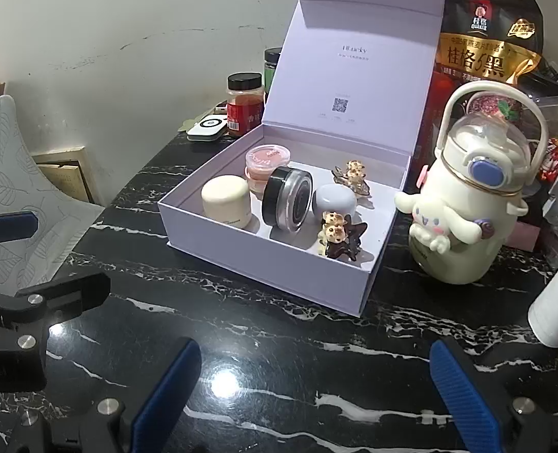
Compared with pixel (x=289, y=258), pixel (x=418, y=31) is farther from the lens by nine centimetres.
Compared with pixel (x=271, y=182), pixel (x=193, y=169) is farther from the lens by sixteen centimetres.
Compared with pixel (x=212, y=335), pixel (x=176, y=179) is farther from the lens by twenty centimetres.
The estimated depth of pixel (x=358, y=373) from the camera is twenty-three centimetres.
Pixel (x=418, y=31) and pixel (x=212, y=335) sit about forty-five centimetres from each other.
